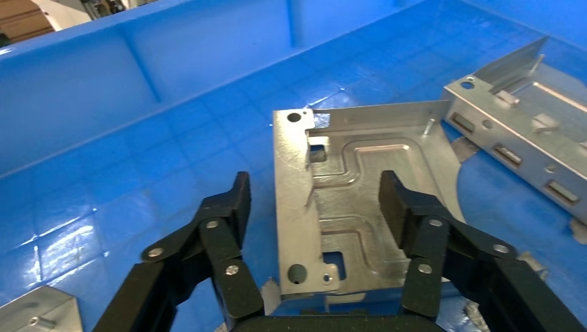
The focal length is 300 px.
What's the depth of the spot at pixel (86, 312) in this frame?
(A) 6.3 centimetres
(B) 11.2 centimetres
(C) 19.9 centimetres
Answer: C
